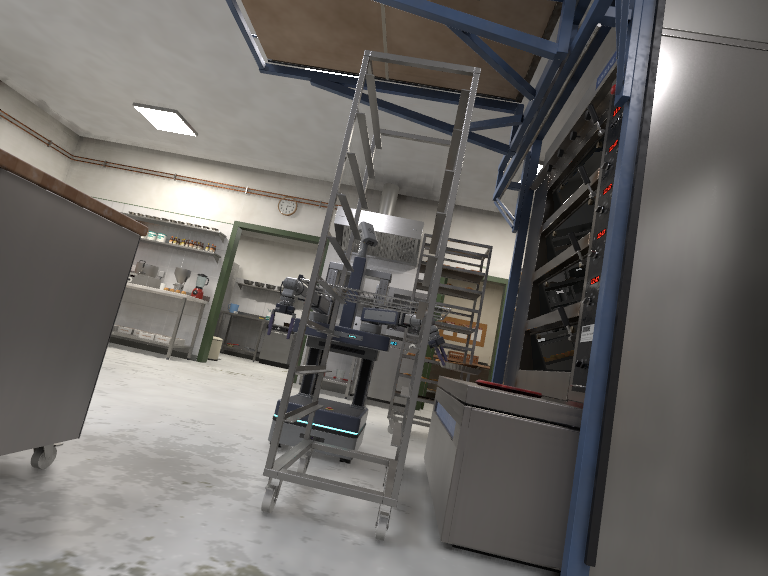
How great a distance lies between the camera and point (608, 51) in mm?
3303

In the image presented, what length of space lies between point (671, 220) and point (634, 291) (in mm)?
310

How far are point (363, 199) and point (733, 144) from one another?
1517 mm

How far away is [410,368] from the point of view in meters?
5.760

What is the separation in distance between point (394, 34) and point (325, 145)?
3365 mm

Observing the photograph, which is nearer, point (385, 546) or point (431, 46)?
point (385, 546)

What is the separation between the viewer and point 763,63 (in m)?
1.753

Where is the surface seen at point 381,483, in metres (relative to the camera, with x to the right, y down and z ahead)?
(-0.012, 0.970, 2.224)

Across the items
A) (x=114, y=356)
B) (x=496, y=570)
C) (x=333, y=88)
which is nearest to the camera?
(x=496, y=570)

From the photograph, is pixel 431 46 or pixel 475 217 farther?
pixel 475 217

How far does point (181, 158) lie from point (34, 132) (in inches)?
77.29

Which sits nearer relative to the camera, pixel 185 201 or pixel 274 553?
pixel 274 553

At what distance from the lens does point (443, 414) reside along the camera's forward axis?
2.412 metres

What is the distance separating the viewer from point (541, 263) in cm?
293.2

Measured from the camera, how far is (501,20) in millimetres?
2322

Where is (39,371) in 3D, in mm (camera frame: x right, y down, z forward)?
(-1040, 252, 1353)

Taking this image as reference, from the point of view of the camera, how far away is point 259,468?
2043 millimetres

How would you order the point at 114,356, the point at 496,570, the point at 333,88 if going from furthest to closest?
the point at 114,356 → the point at 333,88 → the point at 496,570

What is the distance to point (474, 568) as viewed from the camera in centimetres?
145.8

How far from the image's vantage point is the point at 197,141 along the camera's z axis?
6.580 meters

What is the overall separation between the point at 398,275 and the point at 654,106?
508.8cm

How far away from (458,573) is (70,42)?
19.455ft

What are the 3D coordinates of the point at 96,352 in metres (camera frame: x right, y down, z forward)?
(-1.016, 0.228, 1.585)
